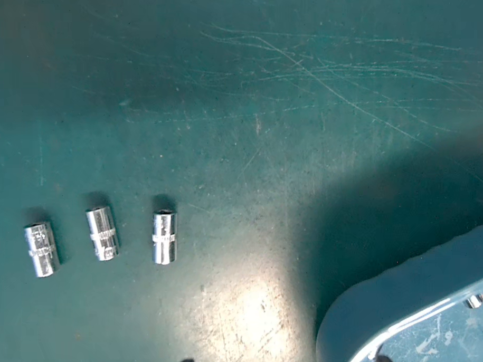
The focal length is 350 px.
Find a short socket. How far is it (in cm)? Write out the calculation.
Position in the image: (162, 235)
Edge pixels: (163, 210), (165, 264)
Size in the image = √((165 − 163)² + (264 − 210)²) = 54 px
True size ≈ 2.9 cm
Depth = focal length × true size ÷ size in the image = 350 × 2.9 ÷ 54 = 18.8 cm
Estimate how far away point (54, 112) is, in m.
0.18
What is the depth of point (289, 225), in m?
0.20
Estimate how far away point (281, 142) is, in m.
0.20
